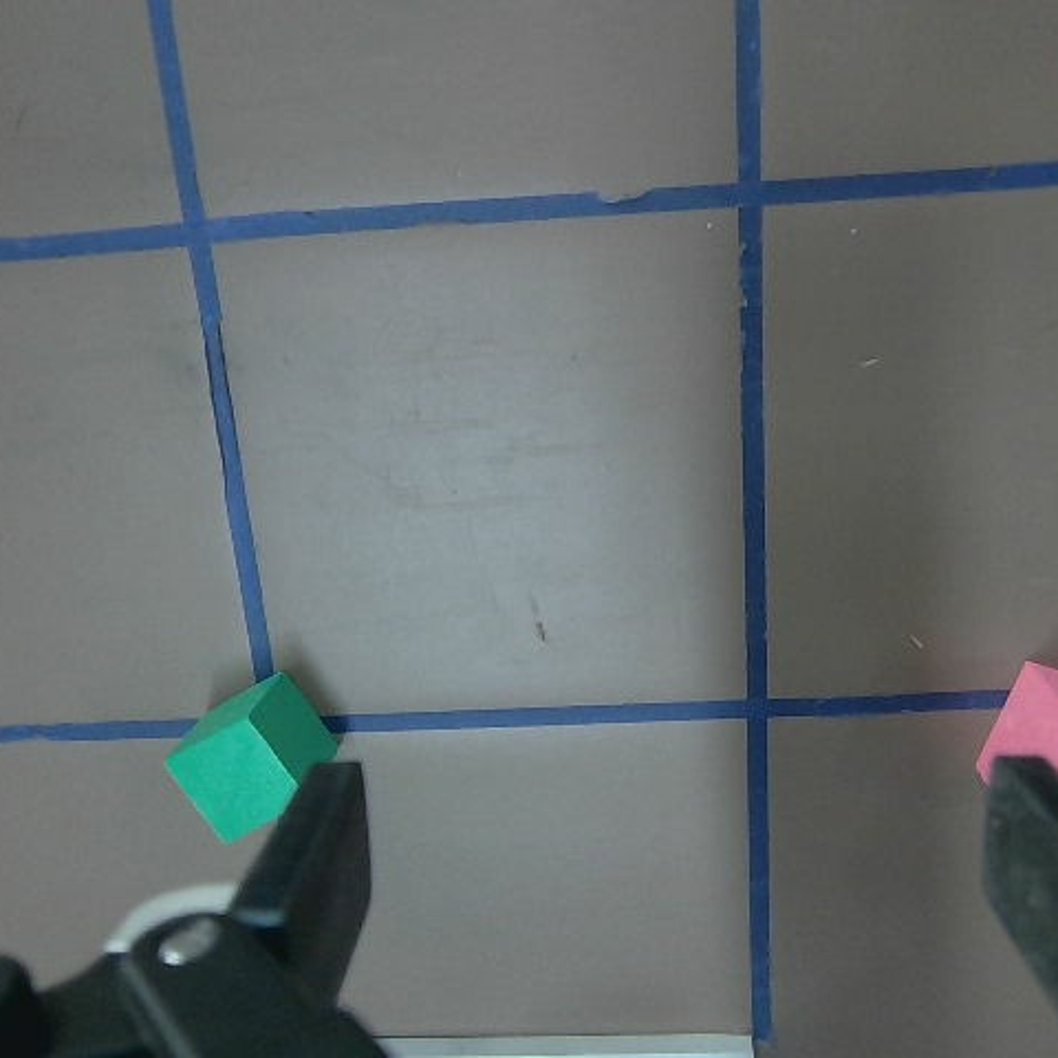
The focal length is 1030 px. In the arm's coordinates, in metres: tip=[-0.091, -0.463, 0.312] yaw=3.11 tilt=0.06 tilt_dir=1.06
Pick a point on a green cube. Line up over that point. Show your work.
Green cube: at (239, 765)
Where the gripper would land: (662, 431)
Gap right in the picture ~ -0.188 m
Gap up in the picture ~ -0.139 m
Picture right, in the arm's axes = (cos(yaw), sin(yaw)) = (cos(3.11), sin(3.11)) = (-1.000, 0.032)
Picture up, in the arm's axes = (-sin(yaw), cos(yaw)) = (-0.032, -1.000)
Move = gap right * picture right + gap up * picture up = -0.188 * (-1.000, 0.032) + (-0.139) * (-0.032, -1.000) = (0.192, 0.133) m
Goal = tip + move = (-0.091, -0.463) + (0.192, 0.133) = (0.101, -0.330) m
Length of the move = sqrt(0.192**2 + 0.133**2) = 0.234 m
Lined up before moving (within 0.02 m)? 0.234 >= 0.02, so no
